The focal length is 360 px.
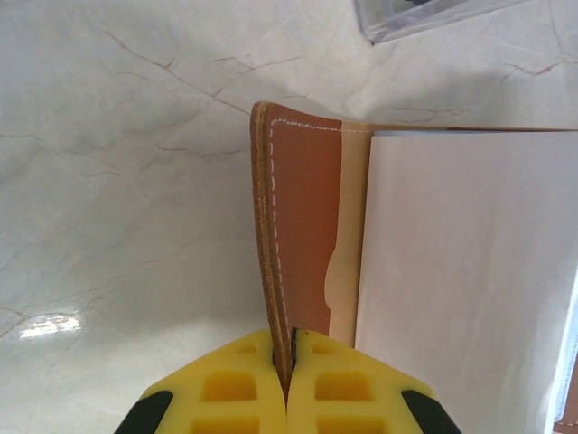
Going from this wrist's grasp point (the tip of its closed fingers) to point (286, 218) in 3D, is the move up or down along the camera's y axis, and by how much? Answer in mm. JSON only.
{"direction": "up", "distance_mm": 35}

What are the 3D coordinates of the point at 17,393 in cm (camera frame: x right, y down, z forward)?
(-7.7, 5.1, 10.2)

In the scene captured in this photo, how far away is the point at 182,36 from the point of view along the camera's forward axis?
9.8 centimetres

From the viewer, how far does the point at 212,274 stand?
115mm

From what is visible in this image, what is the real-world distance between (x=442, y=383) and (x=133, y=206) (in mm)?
103

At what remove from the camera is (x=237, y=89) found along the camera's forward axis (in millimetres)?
106

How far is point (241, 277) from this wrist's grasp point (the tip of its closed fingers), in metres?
0.03

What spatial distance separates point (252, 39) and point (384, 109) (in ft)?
0.17

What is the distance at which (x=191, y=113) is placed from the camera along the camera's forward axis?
0.10 metres

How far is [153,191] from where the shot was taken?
0.339 feet

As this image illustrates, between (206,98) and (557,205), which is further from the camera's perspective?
(206,98)

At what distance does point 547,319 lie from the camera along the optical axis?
8.7 centimetres

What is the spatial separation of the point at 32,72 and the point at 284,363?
3.66 inches

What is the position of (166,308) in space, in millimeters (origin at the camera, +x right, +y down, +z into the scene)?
(-37, 29, 112)

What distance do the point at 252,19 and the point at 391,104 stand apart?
0.06 m

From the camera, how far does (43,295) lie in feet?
0.33

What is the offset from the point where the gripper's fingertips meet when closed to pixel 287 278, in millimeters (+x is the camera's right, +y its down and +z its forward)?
(0, -16, 17)

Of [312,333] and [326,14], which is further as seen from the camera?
[326,14]

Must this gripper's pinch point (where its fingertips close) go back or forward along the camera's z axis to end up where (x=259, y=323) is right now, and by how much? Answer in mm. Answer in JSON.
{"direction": "forward", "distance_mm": 31}

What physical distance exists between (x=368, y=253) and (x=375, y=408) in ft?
0.22

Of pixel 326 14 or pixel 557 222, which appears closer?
pixel 557 222

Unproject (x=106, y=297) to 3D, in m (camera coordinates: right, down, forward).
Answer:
(-0.053, 0.024, 0.105)

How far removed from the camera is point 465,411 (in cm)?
9.9

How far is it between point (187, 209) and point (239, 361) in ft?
0.17

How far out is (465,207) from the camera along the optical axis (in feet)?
0.30
